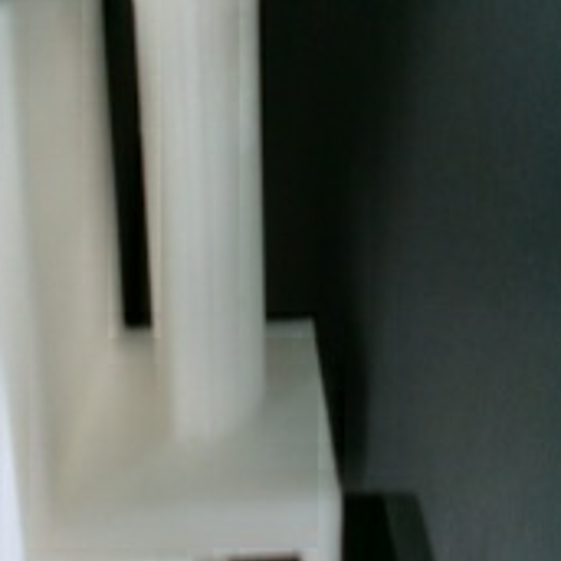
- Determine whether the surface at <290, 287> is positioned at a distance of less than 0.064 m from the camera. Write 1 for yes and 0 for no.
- 0
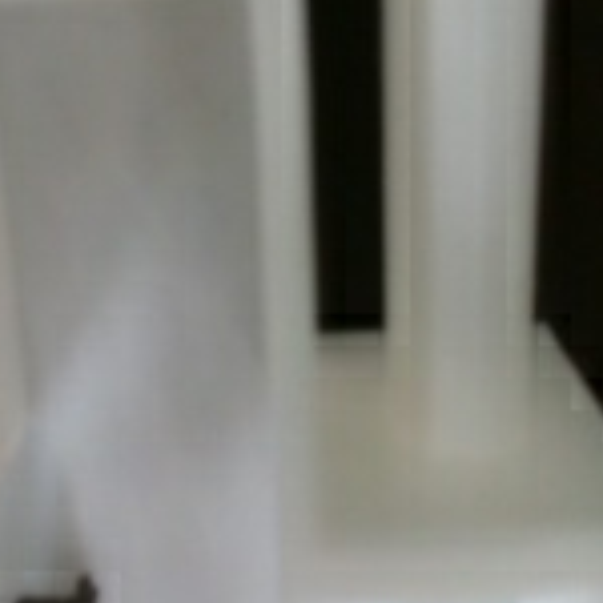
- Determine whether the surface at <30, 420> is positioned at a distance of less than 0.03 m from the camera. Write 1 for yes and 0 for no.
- 0
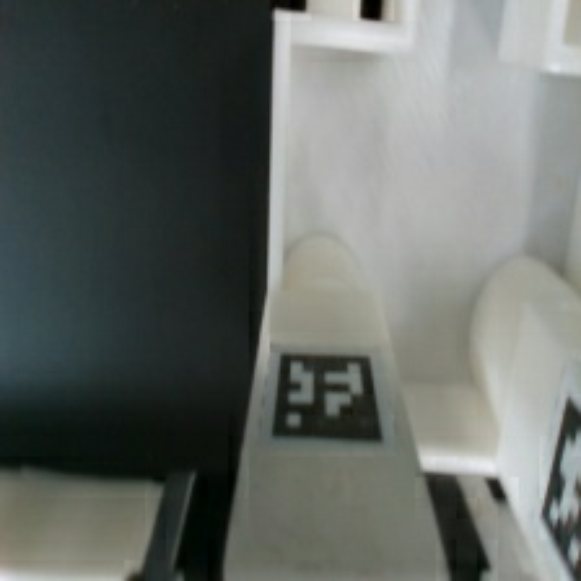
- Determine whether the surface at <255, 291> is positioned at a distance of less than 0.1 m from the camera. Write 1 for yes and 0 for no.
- 0
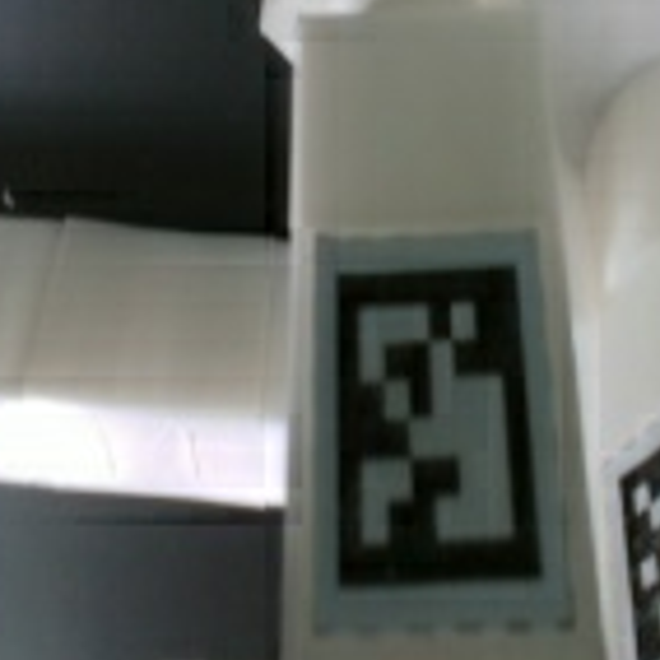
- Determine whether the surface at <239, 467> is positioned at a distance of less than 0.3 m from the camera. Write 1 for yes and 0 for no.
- 1
